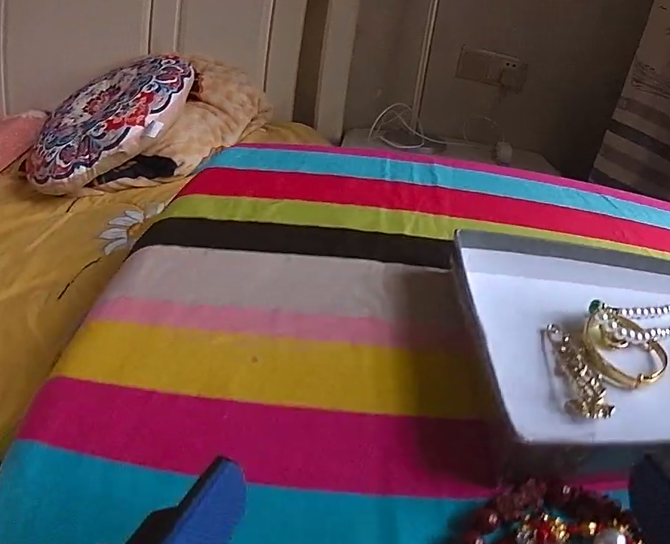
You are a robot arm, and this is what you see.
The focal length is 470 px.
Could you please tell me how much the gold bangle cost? Can't tell from the photo.
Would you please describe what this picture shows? A surface covered with a colorful striped cloth holds an open box of jewelry and some dark red beads, with a yellow-covered bed and pillows behind it and blue-tipped gripper fingers at the bottom edge.
So how far away from us is the surface at (149, 155) in this picture? 808 mm.
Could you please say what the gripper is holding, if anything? Nothing that can be seen.
closer to camera: the surface at (305, 380) or the surface at (295, 236)? The surface at (305, 380).
distance from camera to the surface at (216, 210)? 377 mm.
Say the depth of the white headboard located at (99, 7). 977 mm.
